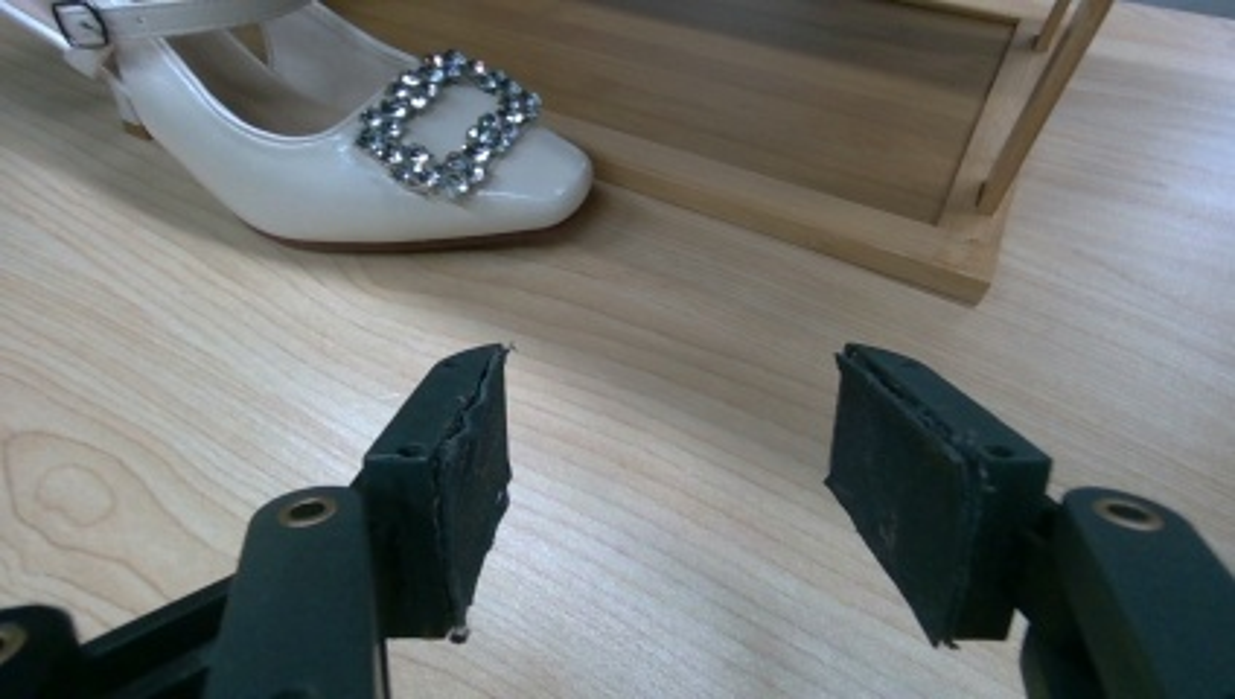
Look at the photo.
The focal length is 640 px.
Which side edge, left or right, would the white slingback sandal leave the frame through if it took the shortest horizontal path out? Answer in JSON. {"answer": "left"}
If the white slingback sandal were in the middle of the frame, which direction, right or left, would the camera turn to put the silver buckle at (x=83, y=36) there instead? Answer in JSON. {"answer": "left"}
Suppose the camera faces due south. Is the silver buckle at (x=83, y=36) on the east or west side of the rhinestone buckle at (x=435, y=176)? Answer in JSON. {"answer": "east"}
